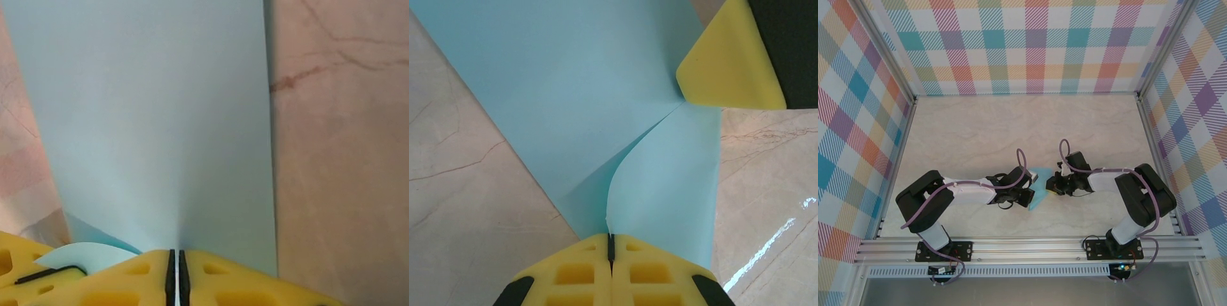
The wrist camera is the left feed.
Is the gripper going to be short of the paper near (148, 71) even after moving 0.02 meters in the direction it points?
no
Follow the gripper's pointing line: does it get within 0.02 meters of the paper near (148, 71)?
no
